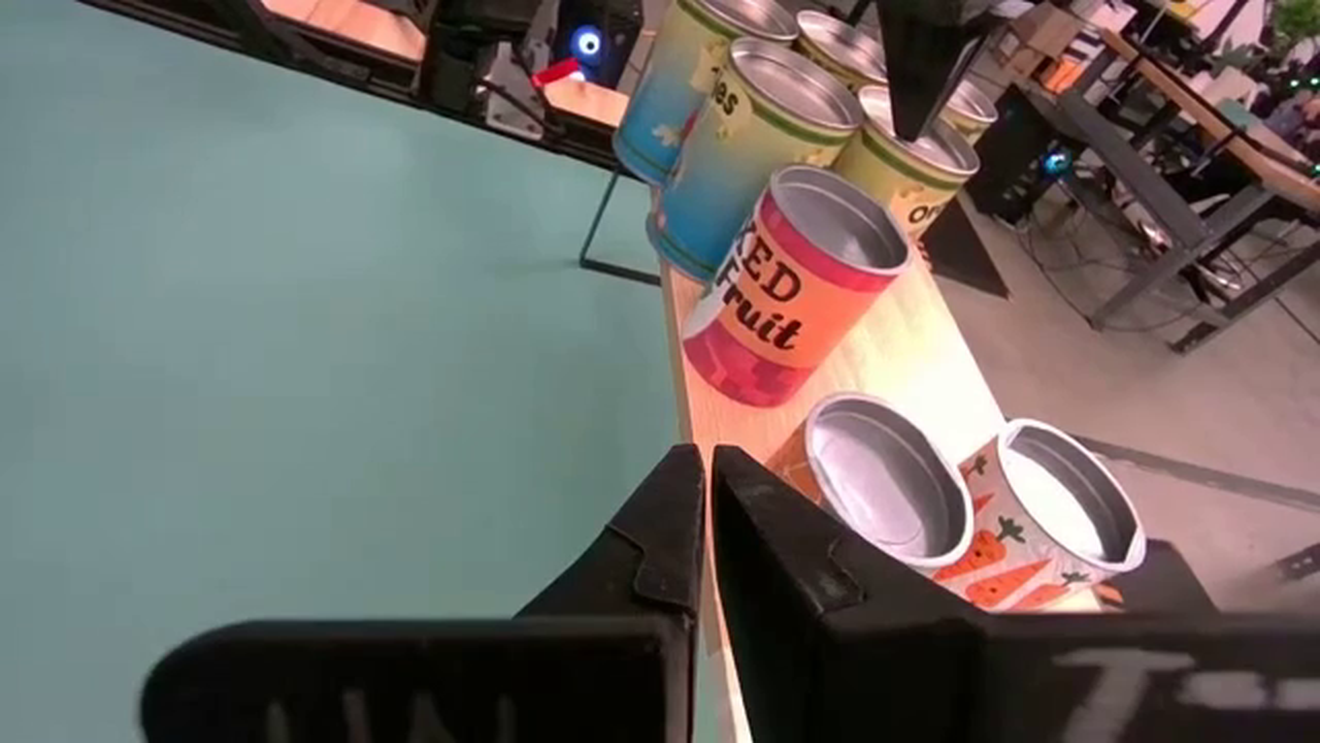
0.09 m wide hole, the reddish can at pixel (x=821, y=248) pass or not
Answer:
Yes.
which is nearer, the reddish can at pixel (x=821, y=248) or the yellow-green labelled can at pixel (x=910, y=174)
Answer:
The reddish can.
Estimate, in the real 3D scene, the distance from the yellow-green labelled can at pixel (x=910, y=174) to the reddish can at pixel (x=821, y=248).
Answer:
9.8 cm.
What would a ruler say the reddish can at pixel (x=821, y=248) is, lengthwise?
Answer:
10.2 cm.
